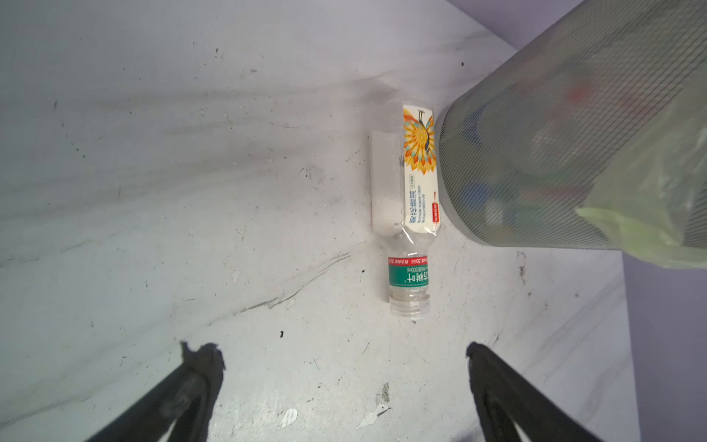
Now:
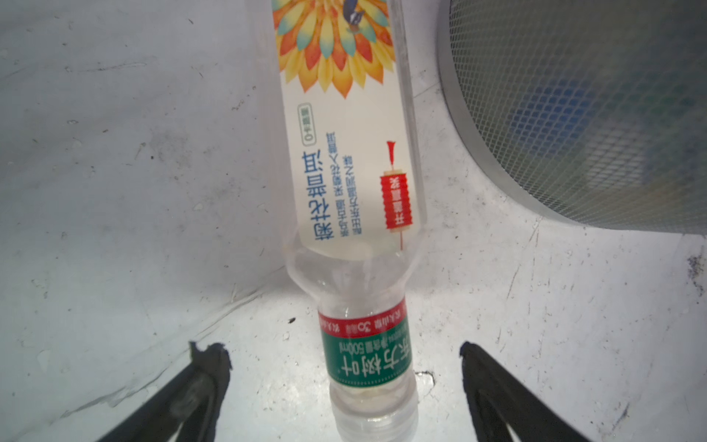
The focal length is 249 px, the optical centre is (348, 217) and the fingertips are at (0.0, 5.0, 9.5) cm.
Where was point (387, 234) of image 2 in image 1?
[432, 224]
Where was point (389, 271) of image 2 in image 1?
[429, 239]
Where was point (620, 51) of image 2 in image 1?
[496, 178]
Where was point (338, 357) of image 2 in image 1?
[405, 274]
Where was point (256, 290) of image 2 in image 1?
[348, 252]
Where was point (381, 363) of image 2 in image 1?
[423, 277]
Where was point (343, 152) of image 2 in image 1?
[422, 192]
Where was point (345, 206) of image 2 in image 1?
[421, 211]
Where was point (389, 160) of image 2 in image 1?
[434, 198]
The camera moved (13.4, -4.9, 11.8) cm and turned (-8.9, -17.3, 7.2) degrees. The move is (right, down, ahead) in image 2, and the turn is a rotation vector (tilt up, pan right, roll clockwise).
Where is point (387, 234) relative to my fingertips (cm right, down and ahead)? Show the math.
Same point in image 1: (432, 224)
Lens distortion: small
With the camera's turn undone = (432, 224) rotated by (8.9, 17.3, -7.2) degrees = (528, 165)
Disparity in x = 528 - 387 = 141 px
Pixels from centre = 528 - 348 = 180 px
Depth = (focal length × move right - pixels from centre × move ahead) / disparity = (249 × 13.4 - 180 × 11.8) / 141 = (3336.6 - 2124) / 141 = 1212.6 / 141 = 8.6 cm
Right of the camera = (x - centre x) × depth / focal length = (387 - 348) × 8.6 / 249 = 1.3 cm
Down from the camera = (y - centre y) × depth / focal length = (234 - 217) × 8.6 / 249 = 0.6 cm
From the fingertips = (right, down, depth) - fingertips = (1.3, 0.6, 8.6) - (0.0, 5.0, 9.5) = (1.3, -4.4, -0.9) cm
Between the fingers? no
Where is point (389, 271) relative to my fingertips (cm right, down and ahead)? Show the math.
Same point in image 1: (429, 239)
Lens distortion: small
With the camera's turn undone = (429, 239) rotated by (8.9, 17.3, -7.2) degrees = (525, 183)
Disparity in x = 525 - 389 = 136 px
Pixels from centre = 525 - 348 = 177 px
Depth = (focal length × move right - pixels from centre × move ahead) / disparity = (249 × 13.4 - 177 × 11.8) / 136 = (3336.6 - 2088.6) / 136 = 1248 / 136 = 9.2 cm
Right of the camera = (x - centre x) × depth / focal length = (389 - 348) × 9.2 / 249 = 1.5 cm
Down from the camera = (y - centre y) × depth / focal length = (271 - 217) × 9.2 / 249 = 2.0 cm
From the fingertips = (right, down, depth) - fingertips = (1.5, 2.0, 9.2) - (0.0, 5.0, 9.5) = (1.5, -3.0, -0.3) cm
Between the fingers? no
